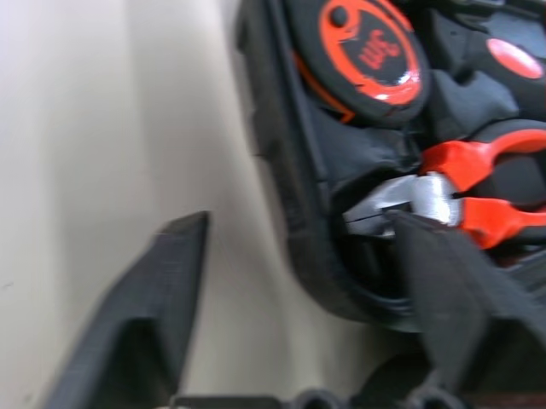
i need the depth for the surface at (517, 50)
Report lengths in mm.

163 millimeters.

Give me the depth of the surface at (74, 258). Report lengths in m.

0.093 meters.

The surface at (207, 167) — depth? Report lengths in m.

0.116 meters.

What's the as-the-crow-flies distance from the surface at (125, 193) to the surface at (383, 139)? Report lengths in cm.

9.0 centimeters.

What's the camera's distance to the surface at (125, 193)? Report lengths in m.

0.104 meters.

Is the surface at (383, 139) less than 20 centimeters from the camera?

Yes.

